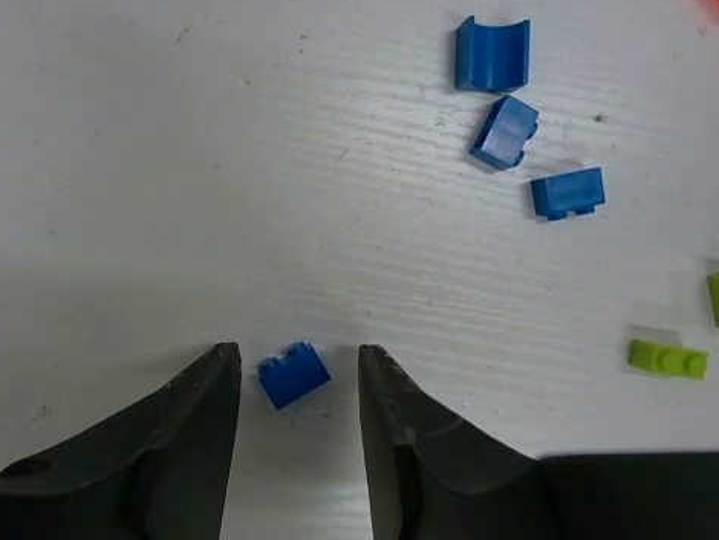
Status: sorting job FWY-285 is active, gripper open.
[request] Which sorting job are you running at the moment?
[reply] Job FWY-285
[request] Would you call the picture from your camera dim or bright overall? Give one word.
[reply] Dim
[request] how wide the small blue plastic brick near (294, 375) is in cm? Answer in JSON.
[reply] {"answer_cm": 1.7}
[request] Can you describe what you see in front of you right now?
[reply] I see several small blue plastic pieces, with one between the two dark fingers of my gripper and three more grouped toward the upper right. There are also yellow-green pieces near the right edge, one of them cut off by the frame. A bit of something reddish shows in the top right corner.
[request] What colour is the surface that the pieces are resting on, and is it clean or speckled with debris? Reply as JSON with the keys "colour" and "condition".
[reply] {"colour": "whitish grey", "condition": "speckled with debris"}
